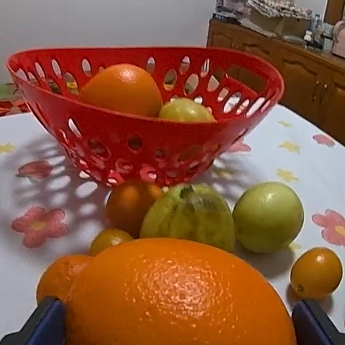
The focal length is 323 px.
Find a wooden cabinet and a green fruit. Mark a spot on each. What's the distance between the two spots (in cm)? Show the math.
Wooden cabinet: pixel (342, 95), depth ~ 132.2 cm
Green fruit: pixel (185, 111), depth ~ 28.6 cm
Gap in the image plane ~ 88.9 cm
Depth gap = 132.2 - 28.6 = 103.6 cm
Total distance = sqrt(gap in the image plane**2 + depth gap**2) = sqrt(88.9**2 + 103.6**2) = 136.5 cm
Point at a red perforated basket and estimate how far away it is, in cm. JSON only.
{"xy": [133, 148], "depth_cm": 20.4}
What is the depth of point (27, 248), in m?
0.204
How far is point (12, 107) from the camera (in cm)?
101.9
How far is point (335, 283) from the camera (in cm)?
18.9
